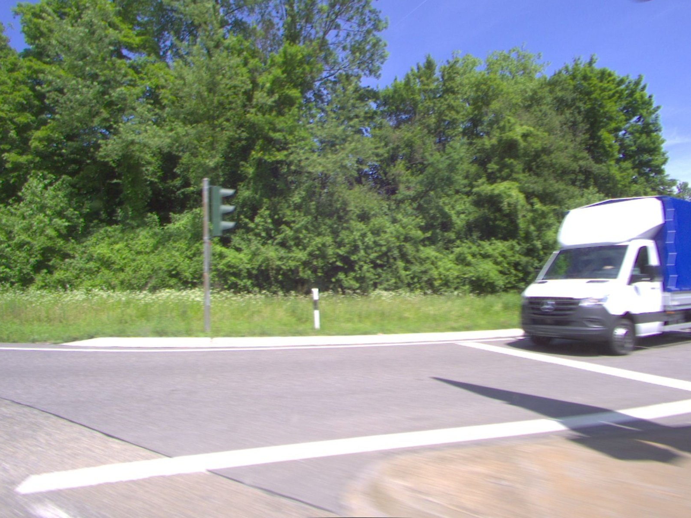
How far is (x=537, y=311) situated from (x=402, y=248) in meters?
13.8

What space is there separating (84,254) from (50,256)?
129 cm

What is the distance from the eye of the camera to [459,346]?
369 inches

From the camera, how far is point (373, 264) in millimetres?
22561

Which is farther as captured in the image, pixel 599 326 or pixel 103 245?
pixel 103 245

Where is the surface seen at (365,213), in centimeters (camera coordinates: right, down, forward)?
(114, -241, 2349)

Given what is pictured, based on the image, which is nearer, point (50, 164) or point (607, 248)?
point (607, 248)

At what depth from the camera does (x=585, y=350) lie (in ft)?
28.5

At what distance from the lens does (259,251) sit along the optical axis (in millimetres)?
20405

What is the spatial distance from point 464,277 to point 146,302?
1584cm

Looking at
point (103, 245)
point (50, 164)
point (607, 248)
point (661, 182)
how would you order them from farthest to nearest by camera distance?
point (661, 182), point (50, 164), point (103, 245), point (607, 248)

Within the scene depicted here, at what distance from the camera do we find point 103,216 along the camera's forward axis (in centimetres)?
2303

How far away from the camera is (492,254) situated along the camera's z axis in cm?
2346

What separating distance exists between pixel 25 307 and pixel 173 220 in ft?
47.4

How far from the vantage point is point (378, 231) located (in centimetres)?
2217

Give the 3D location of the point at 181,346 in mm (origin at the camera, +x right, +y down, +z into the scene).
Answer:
(-3499, 1800, 9155)

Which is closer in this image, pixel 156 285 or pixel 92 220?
pixel 156 285

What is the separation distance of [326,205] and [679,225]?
16.2m

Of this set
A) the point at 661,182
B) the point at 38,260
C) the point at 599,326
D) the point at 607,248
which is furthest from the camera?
the point at 661,182

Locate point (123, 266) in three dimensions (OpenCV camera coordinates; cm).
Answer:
(-1014, 31, 1972)

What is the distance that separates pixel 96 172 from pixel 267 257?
985 cm

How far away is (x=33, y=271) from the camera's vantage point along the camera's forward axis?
61.5 ft

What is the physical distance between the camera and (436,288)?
2228cm
